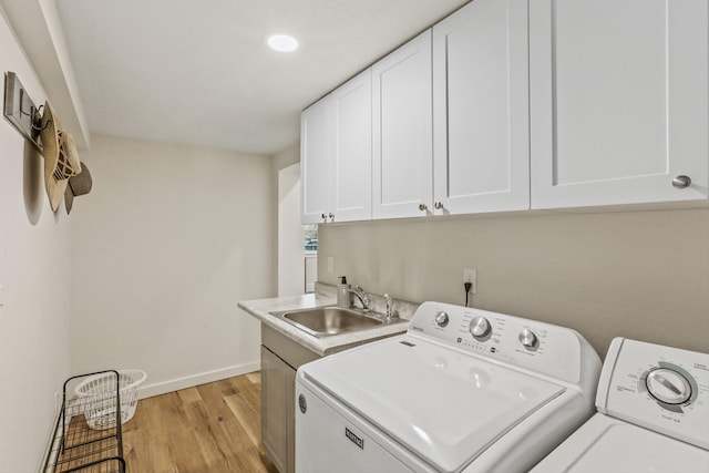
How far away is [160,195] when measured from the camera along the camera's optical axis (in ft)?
10.3

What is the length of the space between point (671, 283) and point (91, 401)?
356cm

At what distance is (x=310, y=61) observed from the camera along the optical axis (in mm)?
1766

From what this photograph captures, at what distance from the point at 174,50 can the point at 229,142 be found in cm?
158

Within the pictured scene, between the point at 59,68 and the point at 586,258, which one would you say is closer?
the point at 586,258

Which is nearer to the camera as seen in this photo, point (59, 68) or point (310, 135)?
point (59, 68)

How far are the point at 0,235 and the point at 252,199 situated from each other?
247 centimetres

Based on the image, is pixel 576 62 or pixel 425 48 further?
pixel 425 48

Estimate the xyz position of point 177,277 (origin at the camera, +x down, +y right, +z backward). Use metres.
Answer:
(0.38, -1.62, -3.23)

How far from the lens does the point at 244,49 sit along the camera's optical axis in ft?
5.38

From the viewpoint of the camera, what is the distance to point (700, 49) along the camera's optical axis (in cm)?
79

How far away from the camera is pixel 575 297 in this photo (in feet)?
4.18

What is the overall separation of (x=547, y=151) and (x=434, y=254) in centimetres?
86

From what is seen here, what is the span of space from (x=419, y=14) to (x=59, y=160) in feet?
5.65

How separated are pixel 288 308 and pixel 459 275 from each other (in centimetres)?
107

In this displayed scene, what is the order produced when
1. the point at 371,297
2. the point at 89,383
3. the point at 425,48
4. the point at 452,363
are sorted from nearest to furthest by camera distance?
the point at 452,363 < the point at 425,48 < the point at 371,297 < the point at 89,383

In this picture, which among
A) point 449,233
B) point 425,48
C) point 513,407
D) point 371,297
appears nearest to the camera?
point 513,407

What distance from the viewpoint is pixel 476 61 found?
50.4 inches

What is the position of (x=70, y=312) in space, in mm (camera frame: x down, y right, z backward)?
(602, -2237, -2768)

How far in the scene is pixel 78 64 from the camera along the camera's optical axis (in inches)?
69.0

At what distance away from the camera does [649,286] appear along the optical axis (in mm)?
1104

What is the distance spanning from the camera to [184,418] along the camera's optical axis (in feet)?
8.89

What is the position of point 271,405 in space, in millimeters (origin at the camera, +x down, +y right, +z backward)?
(965, -470, -2002)
